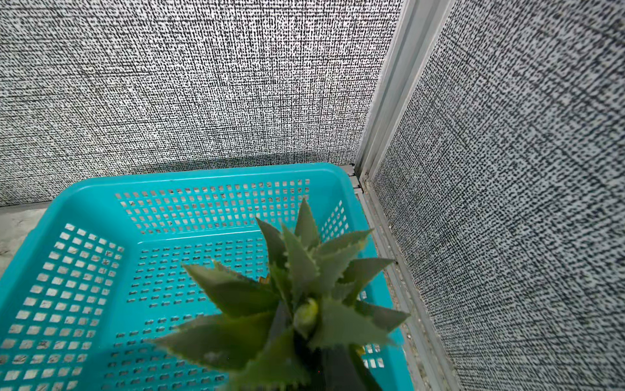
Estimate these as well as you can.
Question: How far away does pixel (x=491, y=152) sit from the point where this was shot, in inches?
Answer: 8.8 inches.

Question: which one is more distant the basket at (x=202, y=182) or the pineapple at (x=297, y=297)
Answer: The basket.

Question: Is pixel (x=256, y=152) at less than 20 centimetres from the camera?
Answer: No.

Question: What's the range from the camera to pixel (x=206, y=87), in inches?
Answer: 12.2 inches.

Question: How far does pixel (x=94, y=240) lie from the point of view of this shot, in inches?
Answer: 10.9 inches.

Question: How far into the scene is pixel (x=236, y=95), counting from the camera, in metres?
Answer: 0.325 metres.

